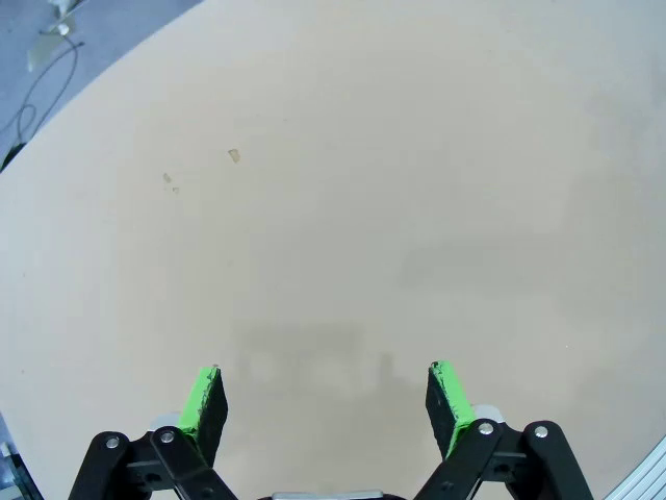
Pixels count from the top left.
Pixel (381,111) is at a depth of 27.0 cm.
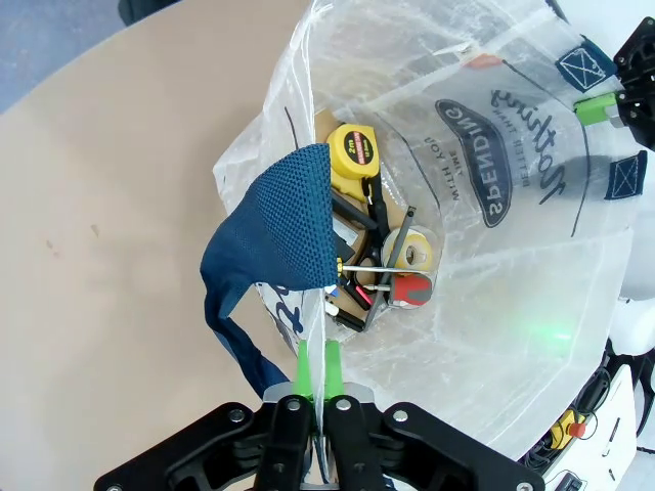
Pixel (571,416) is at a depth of 77.5 cm.
